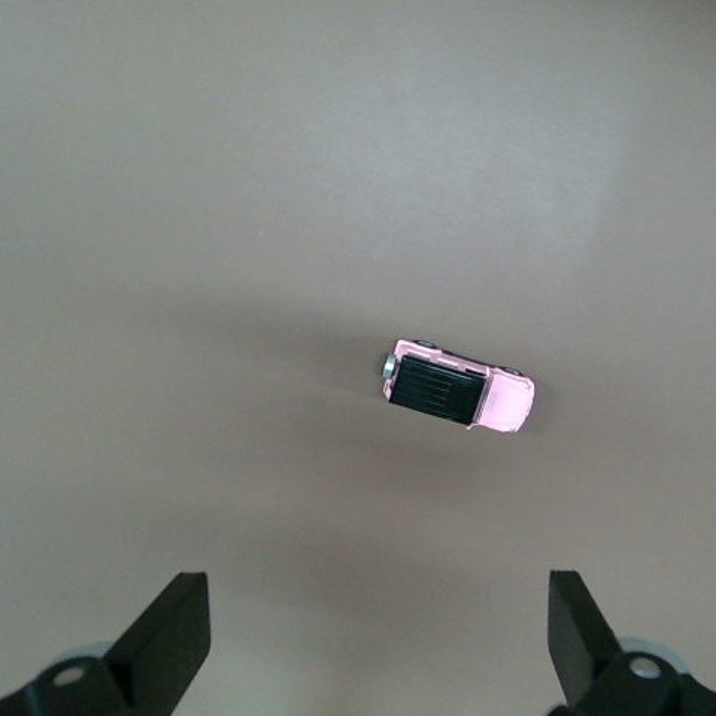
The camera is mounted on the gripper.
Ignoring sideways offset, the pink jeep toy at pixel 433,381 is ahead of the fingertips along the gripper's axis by 29.9 cm.
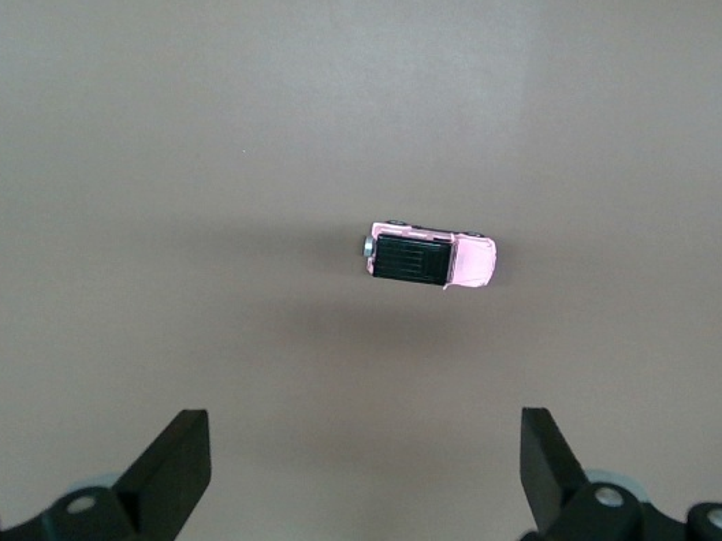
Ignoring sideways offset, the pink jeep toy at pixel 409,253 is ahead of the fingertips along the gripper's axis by 32.9 cm.
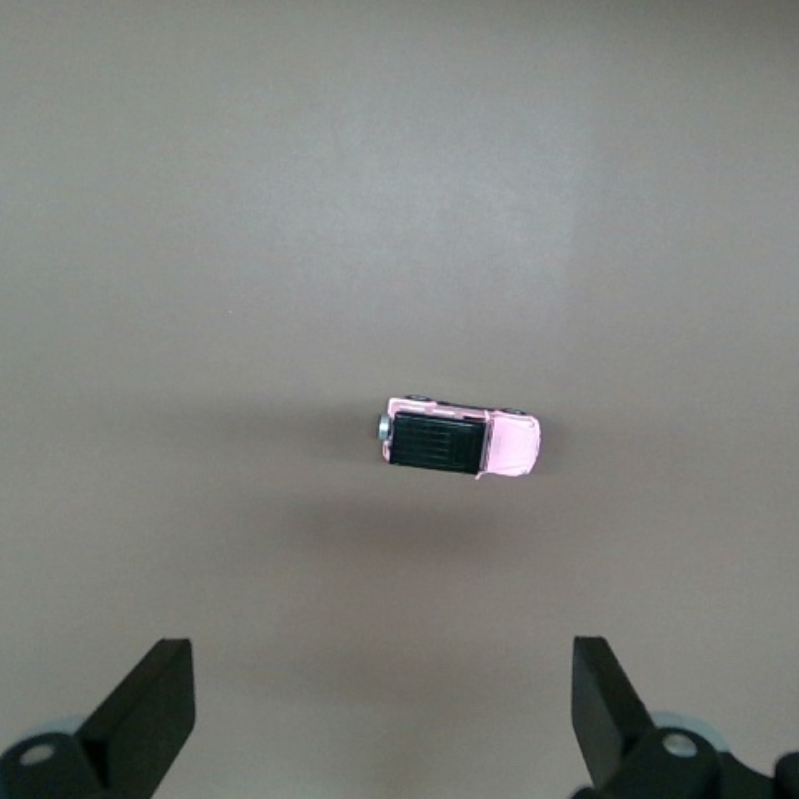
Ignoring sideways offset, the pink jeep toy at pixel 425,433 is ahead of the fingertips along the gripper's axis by 32.6 cm.
